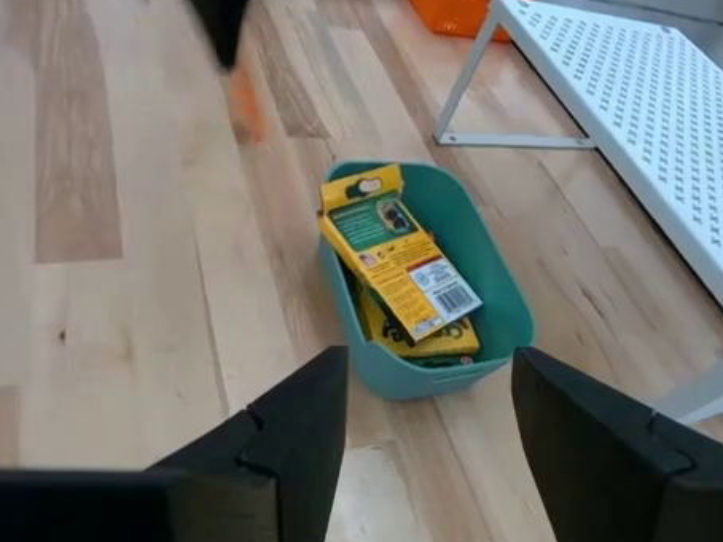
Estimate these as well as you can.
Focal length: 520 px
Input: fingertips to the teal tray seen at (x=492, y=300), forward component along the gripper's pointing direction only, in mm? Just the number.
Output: 218
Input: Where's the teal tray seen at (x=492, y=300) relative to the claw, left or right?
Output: right
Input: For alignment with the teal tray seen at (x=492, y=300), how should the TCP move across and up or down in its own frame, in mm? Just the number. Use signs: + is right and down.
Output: 61, 76
